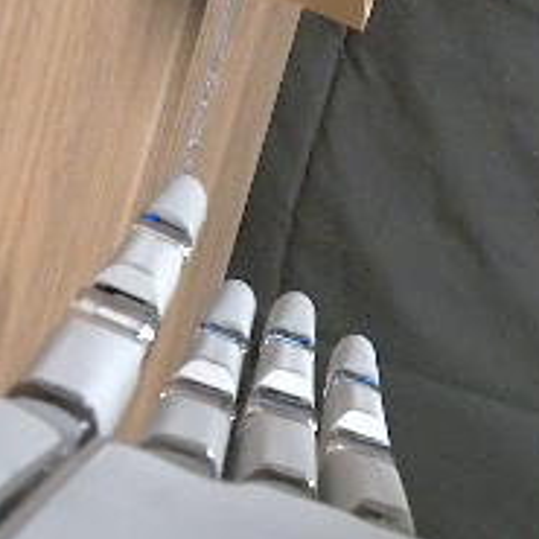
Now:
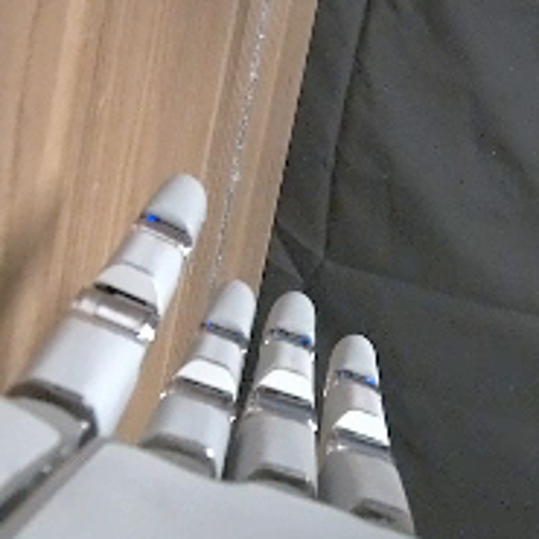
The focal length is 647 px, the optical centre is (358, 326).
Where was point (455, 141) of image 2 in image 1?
[416, 215]
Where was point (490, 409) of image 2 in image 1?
[435, 491]
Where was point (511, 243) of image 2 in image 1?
[466, 322]
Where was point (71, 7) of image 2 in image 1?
out of view
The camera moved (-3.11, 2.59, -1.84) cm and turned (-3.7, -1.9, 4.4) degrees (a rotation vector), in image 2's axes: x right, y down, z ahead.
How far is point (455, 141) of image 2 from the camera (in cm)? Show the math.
Same point in image 1: (416, 215)
Lens distortion: small, but non-square pixels can throw off triangulation
Depth ≈ 69.8 cm
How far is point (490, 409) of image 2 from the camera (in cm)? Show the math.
Same point in image 1: (435, 491)
Lens distortion: small, but non-square pixels can throw off triangulation
Depth ≈ 72.9 cm
